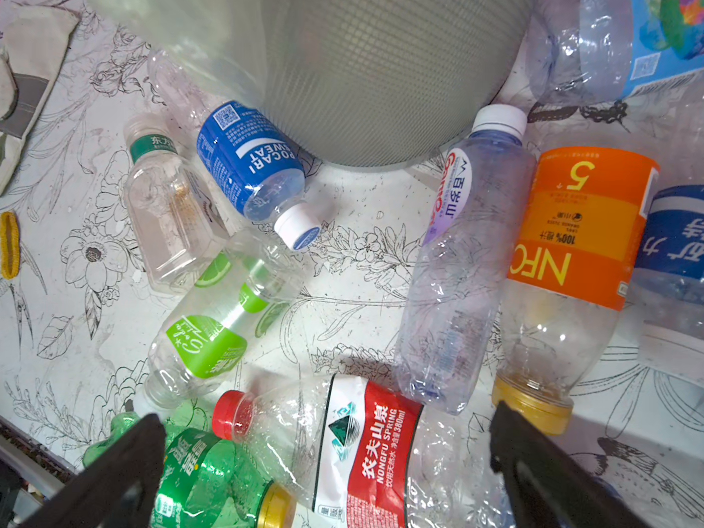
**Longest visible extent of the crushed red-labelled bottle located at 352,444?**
It's about 16.9 centimeters long.

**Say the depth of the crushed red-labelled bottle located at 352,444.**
Looks like 22.4 centimeters.

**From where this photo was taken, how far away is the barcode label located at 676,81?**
20.5 centimeters.

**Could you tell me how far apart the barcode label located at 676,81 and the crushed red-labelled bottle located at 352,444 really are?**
Close to 29.1 centimeters.

